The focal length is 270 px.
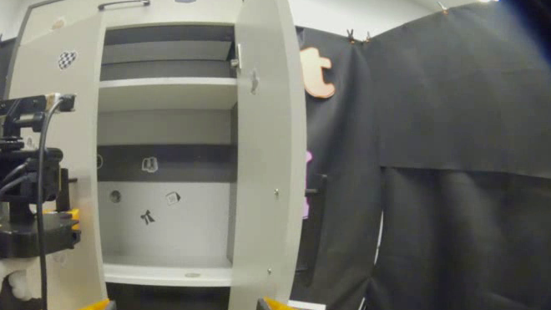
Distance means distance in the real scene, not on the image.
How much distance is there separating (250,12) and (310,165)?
797 mm

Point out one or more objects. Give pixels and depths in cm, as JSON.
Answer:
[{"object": "shoe cabinet", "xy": [164, 145], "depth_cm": 70.1}]

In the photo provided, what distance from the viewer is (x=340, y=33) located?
1.26 metres

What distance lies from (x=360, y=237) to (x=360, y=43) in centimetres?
107.7

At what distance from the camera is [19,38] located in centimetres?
33.6

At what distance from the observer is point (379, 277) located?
43.56 inches

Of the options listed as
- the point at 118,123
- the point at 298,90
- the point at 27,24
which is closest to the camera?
the point at 298,90

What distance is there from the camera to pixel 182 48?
60.0cm

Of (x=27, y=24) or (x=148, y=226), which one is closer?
(x=27, y=24)

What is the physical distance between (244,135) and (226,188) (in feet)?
1.16

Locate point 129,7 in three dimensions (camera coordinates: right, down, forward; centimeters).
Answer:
(-25.7, -37.3, 42.7)

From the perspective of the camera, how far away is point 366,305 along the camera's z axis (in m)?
1.12

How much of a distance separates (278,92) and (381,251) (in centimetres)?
114.9

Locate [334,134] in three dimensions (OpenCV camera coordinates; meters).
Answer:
(0.257, -0.102, 1.137)

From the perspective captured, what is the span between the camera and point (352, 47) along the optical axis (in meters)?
1.24

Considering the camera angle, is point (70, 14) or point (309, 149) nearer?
point (70, 14)

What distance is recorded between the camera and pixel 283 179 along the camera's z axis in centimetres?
26.1

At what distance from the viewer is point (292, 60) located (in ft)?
0.82
